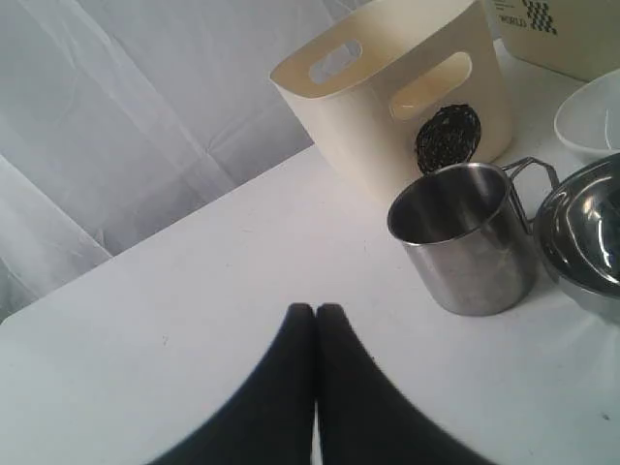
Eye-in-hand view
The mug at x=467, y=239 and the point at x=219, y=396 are 242 mm apart.
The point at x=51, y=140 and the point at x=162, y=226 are 220 mm apart.
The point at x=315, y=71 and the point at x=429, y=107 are 275 mm apart.
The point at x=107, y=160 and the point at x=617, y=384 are 748 mm apart.
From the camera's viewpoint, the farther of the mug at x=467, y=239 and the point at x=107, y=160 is the point at x=107, y=160.
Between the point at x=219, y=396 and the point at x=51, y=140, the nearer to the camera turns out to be the point at x=219, y=396.
